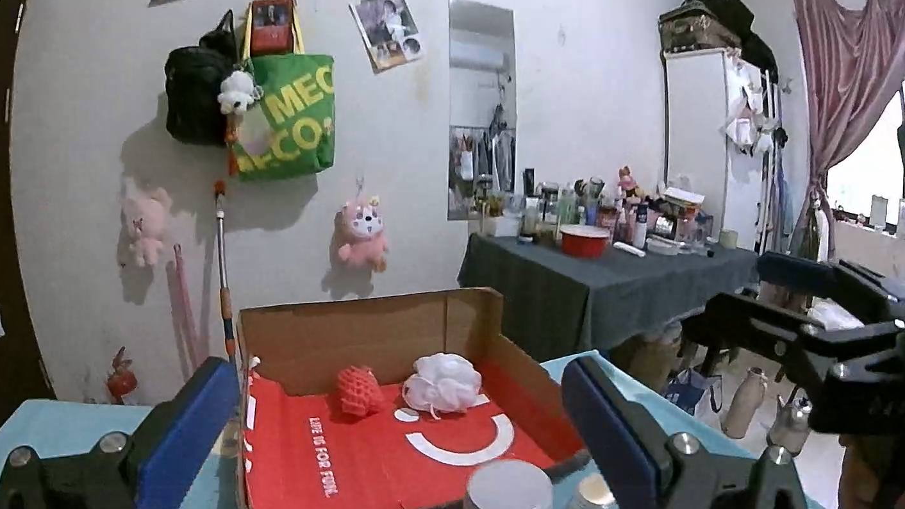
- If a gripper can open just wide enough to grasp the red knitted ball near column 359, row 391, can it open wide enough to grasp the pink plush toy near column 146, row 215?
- no
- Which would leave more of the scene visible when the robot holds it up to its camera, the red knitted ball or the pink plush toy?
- the red knitted ball
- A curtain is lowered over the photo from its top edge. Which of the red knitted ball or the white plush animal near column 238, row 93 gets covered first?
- the white plush animal
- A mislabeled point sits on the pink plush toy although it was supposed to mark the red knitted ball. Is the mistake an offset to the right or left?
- left
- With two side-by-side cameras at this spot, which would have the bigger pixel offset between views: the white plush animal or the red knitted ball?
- the red knitted ball
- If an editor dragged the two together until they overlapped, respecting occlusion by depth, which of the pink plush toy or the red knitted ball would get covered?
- the pink plush toy
